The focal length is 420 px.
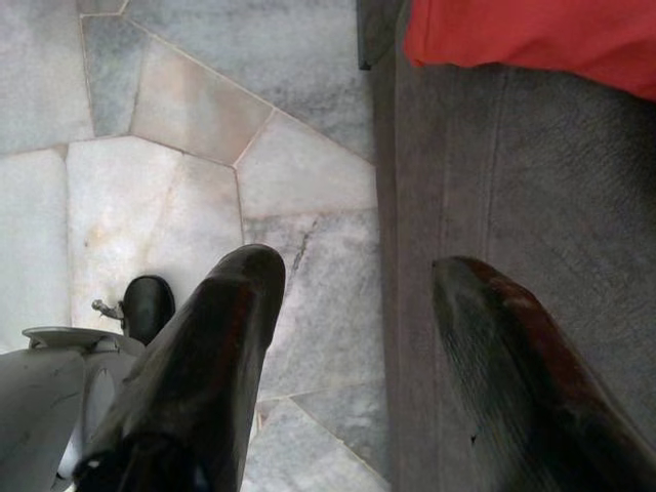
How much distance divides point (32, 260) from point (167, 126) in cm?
27.5

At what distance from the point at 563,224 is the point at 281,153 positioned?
1.559 ft

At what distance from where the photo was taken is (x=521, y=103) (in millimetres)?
270

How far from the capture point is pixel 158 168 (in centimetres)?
62.4

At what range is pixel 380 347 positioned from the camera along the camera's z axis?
71.9cm

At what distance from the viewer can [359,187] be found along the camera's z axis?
0.697 m

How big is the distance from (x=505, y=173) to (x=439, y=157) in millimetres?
65

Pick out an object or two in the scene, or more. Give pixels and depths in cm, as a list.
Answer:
- grey floor tiles (306, 173): 67.5 cm

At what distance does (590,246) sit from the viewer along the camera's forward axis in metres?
0.262

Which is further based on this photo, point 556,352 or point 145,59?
point 145,59

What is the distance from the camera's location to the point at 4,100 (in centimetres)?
59.6

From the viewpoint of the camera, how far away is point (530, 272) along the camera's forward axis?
0.919 feet

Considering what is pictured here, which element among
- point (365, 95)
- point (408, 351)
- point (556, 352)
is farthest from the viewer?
point (365, 95)

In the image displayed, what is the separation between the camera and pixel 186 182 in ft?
2.078

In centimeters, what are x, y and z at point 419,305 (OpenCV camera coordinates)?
(8.3, 5.8, 37.4)

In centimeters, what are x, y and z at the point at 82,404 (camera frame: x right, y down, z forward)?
(-14.9, 9.9, 25.0)

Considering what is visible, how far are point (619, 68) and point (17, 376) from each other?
1.147ft

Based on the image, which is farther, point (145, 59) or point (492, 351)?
point (145, 59)
